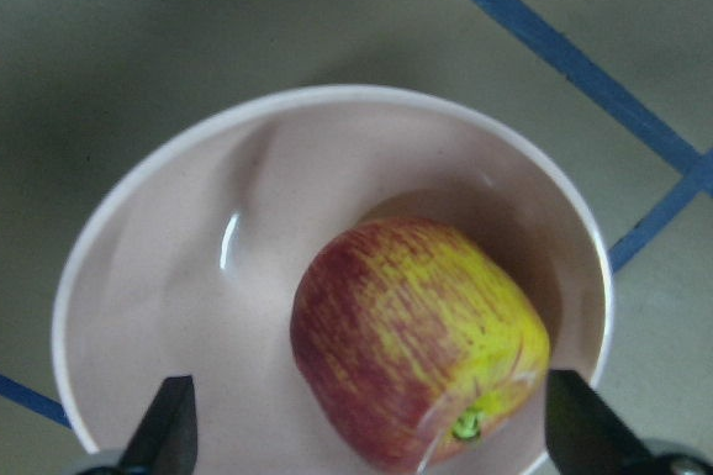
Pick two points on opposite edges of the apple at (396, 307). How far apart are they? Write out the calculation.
True span ≈ 7.2 cm
Endpoints: (349, 229), (476, 438)
Span in the image = √((476 − 349)² + (438 − 229)²) = 245 px
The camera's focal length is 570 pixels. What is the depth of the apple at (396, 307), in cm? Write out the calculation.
Depth = focal length × true span ÷ span in the image = 570 × 7.2 ÷ 245 = 16.8 cm
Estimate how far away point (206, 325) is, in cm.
20.8
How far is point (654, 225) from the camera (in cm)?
22.4
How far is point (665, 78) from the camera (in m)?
0.20
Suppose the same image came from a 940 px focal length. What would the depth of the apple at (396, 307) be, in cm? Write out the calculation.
Depth = focal length × true span ÷ span in the image = 940 × 7.2 ÷ 245 = 27.6 cm
